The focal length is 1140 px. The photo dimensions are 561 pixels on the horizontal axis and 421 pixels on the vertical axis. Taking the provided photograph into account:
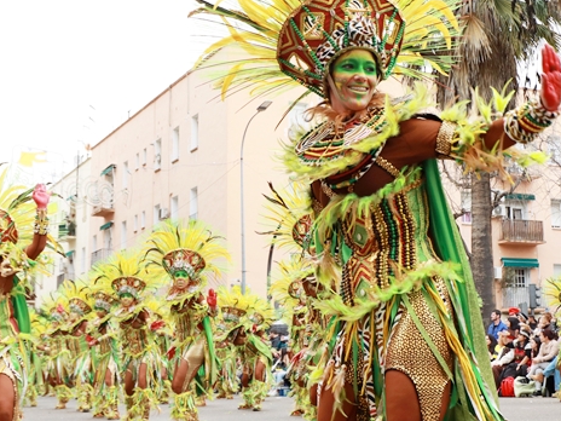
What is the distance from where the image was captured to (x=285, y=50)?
15.1 feet

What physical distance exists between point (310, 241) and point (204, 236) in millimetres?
8433

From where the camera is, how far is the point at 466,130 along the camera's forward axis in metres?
4.05

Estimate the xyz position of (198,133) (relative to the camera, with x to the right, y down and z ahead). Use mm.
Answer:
(-3000, -2847, 42362)

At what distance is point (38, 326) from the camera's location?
864cm

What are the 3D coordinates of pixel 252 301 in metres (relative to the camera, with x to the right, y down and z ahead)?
(-0.42, 1.37, 17.32)

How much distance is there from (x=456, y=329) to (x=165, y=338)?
10154 millimetres

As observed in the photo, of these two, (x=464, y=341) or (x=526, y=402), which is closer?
(x=464, y=341)

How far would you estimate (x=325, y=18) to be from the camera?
4.45 metres

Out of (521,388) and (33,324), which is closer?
(33,324)

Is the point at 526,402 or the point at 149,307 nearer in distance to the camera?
the point at 149,307

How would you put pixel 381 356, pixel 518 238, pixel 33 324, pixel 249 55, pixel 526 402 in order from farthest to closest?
pixel 518 238 > pixel 526 402 > pixel 33 324 > pixel 249 55 > pixel 381 356

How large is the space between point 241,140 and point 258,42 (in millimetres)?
34000

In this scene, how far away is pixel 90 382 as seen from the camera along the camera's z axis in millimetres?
19877

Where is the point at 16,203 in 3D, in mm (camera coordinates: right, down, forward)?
(-1944, -53, 8610)

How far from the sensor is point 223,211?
39.1 meters

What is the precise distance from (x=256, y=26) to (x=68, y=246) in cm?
6395

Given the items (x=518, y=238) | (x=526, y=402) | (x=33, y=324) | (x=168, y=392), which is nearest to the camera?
(x=33, y=324)

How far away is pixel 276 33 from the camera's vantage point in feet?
15.5

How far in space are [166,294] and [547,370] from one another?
809cm

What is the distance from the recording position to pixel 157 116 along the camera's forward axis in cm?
4753

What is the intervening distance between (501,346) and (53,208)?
1350 cm

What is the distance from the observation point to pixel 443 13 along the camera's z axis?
4.87m
